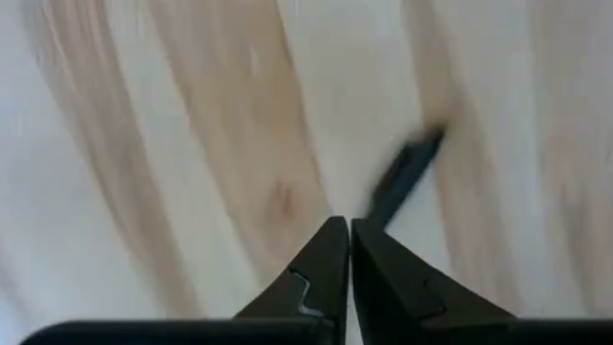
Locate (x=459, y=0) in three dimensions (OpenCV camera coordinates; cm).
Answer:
(5.6, -6.3, 14.6)

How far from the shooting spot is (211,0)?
0.139m

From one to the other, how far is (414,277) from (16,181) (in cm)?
15.5

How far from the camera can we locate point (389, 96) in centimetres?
15.6

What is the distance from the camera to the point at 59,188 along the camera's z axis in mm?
157

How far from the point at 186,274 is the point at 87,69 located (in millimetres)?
91

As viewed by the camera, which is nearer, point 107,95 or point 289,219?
point 107,95

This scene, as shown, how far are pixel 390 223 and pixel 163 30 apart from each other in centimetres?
11.8

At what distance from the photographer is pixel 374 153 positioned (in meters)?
0.164

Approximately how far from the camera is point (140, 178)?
0.521ft

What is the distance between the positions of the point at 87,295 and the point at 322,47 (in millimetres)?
143

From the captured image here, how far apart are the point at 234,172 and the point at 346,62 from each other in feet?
0.200

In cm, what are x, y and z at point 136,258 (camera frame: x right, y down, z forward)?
(-7.2, 3.6, 17.1)

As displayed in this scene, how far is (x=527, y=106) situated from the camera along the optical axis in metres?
0.163

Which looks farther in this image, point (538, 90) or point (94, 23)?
point (538, 90)

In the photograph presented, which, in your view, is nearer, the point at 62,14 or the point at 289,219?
the point at 62,14

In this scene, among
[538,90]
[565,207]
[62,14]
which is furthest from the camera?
[565,207]

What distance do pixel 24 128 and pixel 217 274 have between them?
94mm

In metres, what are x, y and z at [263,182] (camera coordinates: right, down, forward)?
(-0.017, 0.004, 0.164)

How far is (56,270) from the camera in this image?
170 mm

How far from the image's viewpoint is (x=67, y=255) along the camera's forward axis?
0.550 ft

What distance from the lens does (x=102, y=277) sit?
0.173 metres

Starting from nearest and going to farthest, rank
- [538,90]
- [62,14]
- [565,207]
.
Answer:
1. [62,14]
2. [538,90]
3. [565,207]
